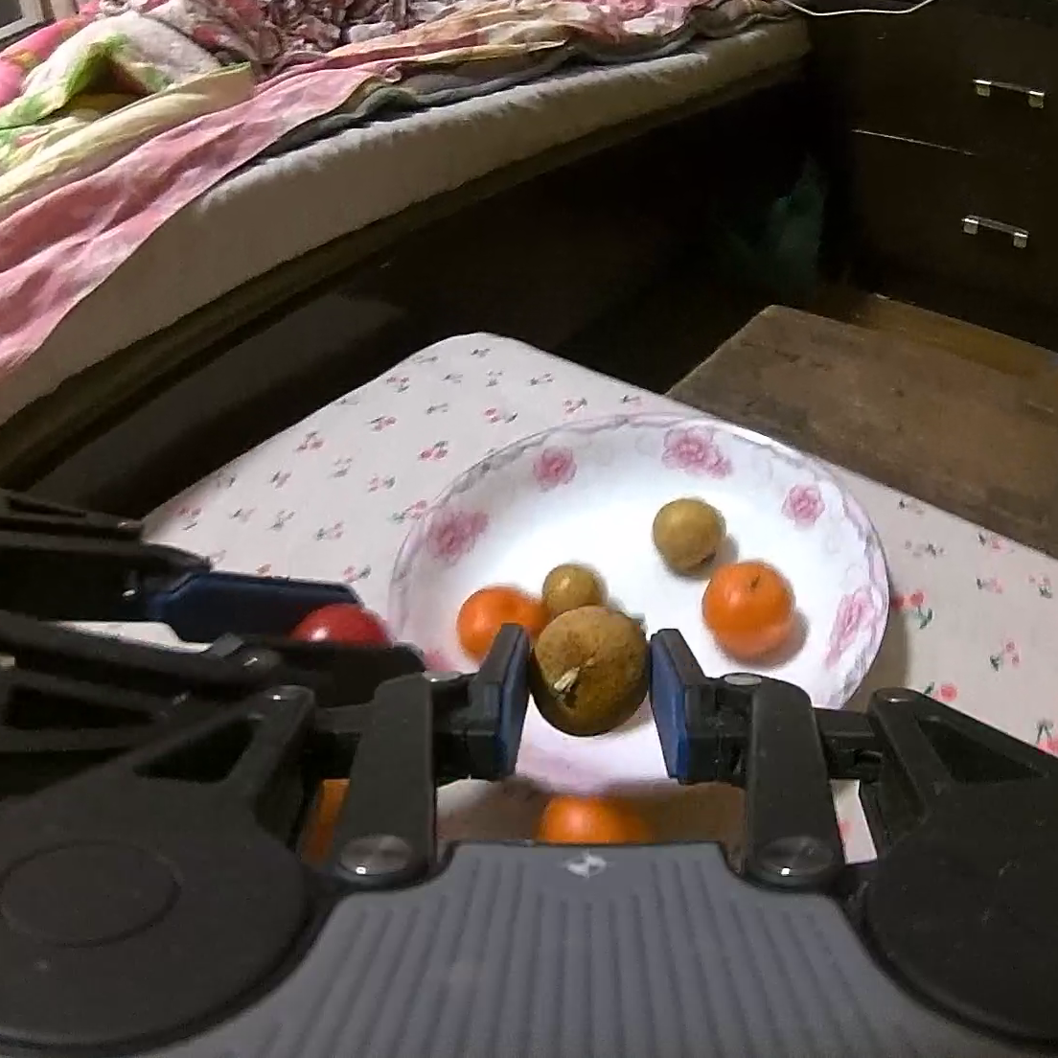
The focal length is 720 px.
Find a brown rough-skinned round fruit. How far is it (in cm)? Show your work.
Position in the image: (588, 668)
Edges: (589, 606), (589, 736)
Apparent size = 736 − 606 = 130 px
Physical size ≈ 2.7 cm
Distance from the camera = focal length × physical size ÷ apparent size = 720 × 2.7 ÷ 130 = 15.0 cm
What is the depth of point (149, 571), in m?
0.156
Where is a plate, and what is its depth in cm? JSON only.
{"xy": [857, 541], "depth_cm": 25.8}
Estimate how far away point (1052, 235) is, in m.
0.752
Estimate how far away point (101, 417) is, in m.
0.341
